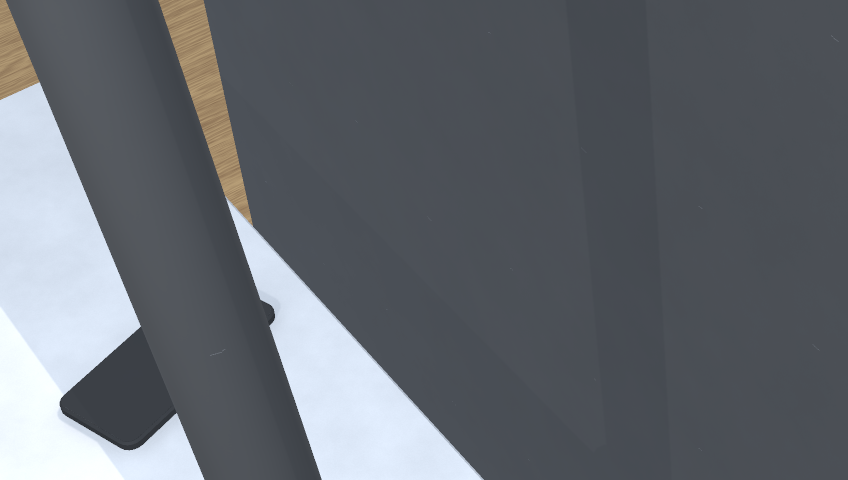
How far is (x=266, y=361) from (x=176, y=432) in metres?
0.552

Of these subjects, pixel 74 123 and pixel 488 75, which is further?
pixel 488 75

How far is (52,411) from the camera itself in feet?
4.209

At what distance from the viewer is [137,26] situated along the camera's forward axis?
1.963 feet

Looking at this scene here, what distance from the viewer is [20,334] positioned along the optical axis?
52.72 inches

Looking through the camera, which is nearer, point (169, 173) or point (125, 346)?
point (169, 173)

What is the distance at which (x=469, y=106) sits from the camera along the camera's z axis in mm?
1231

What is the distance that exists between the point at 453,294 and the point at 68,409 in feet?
0.991

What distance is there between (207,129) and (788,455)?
71.29 inches

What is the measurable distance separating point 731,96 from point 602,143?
0.154 meters

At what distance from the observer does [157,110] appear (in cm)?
62.0

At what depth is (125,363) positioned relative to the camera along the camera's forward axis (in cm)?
129.7

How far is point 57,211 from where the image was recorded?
1.430m

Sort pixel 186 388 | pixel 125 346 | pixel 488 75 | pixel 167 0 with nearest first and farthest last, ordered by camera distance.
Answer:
pixel 186 388 → pixel 488 75 → pixel 125 346 → pixel 167 0

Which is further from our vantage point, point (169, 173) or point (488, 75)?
point (488, 75)

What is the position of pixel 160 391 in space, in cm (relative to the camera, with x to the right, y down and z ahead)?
(-17.5, 10.1, 127.5)

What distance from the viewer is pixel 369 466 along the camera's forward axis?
4.006ft

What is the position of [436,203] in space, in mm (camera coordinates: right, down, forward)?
(9, -26, 1358)

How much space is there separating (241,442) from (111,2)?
0.214 metres

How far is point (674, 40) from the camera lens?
972mm

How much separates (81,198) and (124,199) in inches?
32.02

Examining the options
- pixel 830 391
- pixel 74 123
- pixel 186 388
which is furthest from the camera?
pixel 830 391

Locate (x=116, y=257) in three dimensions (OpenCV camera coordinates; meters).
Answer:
(-0.108, 0.006, 0.671)
